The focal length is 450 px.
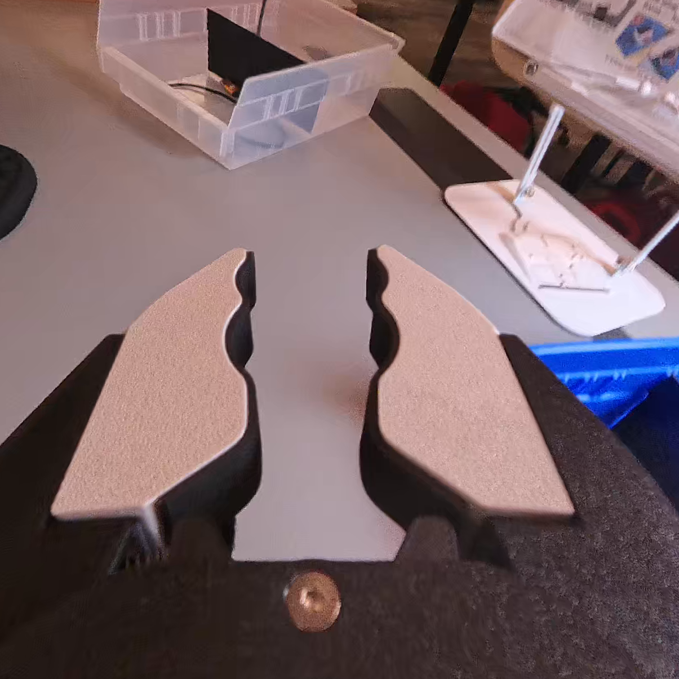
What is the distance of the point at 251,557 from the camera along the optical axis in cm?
25.7

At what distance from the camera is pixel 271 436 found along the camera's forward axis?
296 millimetres

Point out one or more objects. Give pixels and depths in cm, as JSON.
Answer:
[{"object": "pale worktop", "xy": [135, 209], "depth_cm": 37.9}]

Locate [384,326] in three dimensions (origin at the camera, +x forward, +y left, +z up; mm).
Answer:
(100, -9, 4)

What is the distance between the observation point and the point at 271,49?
482 mm

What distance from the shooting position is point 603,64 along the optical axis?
37.0 centimetres

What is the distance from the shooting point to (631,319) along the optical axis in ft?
1.542

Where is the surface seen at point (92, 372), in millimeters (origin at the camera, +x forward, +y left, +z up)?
(83, 46, -5)

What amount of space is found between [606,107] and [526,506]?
0.415m

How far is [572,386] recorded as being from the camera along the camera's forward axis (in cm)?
29.8

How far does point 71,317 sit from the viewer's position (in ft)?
0.993

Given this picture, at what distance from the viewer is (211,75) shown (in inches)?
22.07

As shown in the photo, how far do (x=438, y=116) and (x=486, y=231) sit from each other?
275 mm

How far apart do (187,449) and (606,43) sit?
0.470 metres

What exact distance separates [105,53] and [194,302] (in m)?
0.494
